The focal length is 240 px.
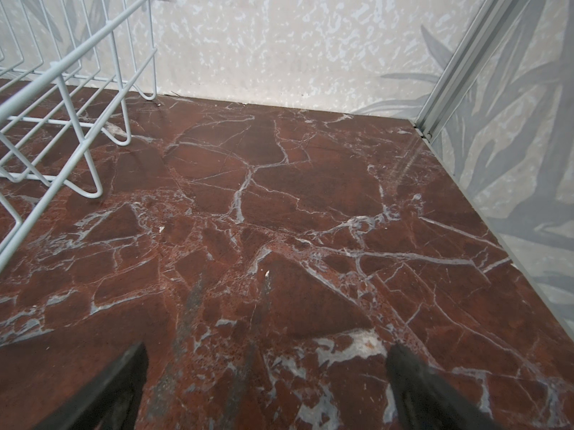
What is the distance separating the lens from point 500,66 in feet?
1.220

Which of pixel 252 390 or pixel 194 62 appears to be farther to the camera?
pixel 194 62

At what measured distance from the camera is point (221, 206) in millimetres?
238

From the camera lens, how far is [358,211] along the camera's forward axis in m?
0.269

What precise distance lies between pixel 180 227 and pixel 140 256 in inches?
1.59

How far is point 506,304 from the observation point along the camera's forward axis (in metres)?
0.229

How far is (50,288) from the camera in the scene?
16.0 centimetres

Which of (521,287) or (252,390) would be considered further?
(521,287)

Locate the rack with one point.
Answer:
[39, 92]

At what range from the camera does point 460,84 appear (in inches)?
16.26

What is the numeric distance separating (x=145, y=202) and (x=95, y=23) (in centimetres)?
29.4

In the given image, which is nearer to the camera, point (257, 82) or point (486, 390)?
point (486, 390)

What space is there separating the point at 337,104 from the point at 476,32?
0.664 feet

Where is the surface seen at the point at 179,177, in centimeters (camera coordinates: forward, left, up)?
(25.2, 11.7, 3.8)

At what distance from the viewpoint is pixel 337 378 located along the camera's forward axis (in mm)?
164

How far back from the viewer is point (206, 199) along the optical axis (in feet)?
0.786

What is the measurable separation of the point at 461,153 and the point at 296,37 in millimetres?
316

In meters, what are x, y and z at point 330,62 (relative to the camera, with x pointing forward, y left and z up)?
(0.399, -0.068, 0.229)
